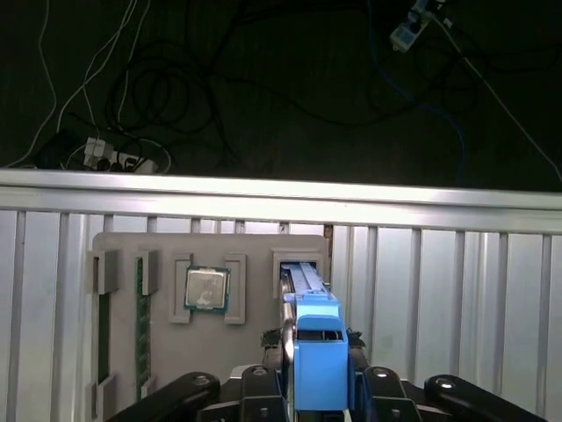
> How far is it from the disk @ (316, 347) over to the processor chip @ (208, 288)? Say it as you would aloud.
seventeen centimetres
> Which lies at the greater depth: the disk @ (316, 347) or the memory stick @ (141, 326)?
the memory stick
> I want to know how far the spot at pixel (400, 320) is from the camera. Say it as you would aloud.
thirty-one centimetres
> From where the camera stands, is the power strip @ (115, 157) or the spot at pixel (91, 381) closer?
the spot at pixel (91, 381)
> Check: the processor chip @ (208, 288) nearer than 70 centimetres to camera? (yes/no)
yes
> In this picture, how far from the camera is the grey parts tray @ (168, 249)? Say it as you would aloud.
thirty centimetres
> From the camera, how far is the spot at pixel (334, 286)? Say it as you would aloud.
thirty-one centimetres
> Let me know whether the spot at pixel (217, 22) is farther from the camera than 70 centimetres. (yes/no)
yes
